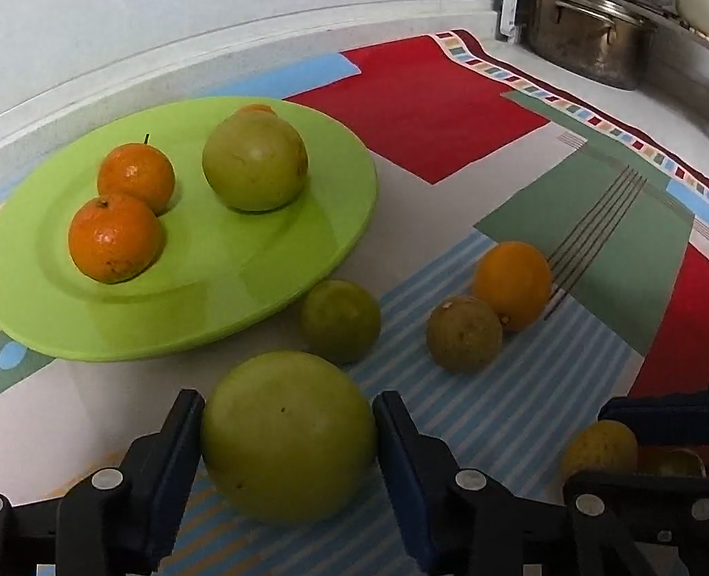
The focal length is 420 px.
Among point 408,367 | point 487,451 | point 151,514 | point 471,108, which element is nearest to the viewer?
point 151,514

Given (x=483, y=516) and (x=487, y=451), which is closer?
(x=483, y=516)

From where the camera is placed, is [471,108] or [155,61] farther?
[471,108]

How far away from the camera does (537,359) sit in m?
0.157

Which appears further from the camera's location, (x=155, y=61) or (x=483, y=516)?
(x=155, y=61)

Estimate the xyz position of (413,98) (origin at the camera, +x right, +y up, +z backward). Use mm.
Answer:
(53, 154, -318)

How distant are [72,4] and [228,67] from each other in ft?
0.456

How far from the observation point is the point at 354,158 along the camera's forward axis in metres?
0.215

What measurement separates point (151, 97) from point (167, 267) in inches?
6.91

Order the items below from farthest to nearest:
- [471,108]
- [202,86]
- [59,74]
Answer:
1. [471,108]
2. [202,86]
3. [59,74]

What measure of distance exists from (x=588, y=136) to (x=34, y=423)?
16.52 inches

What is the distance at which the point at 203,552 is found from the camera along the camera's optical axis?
0.335 feet

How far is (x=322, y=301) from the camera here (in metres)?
0.142

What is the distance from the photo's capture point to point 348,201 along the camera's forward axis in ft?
0.629

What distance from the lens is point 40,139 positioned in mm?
219

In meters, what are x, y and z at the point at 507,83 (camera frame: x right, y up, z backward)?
(0.162, 0.203, -0.370)

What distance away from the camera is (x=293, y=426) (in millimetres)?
91

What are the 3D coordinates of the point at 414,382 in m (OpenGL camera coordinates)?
(0.022, -0.034, -0.148)

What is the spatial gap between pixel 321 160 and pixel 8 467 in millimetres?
210

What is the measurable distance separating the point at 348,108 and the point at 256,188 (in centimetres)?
15.4

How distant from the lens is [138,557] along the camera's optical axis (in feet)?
0.187

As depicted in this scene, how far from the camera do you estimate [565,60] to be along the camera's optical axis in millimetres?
452

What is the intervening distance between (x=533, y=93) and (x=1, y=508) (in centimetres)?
46.6
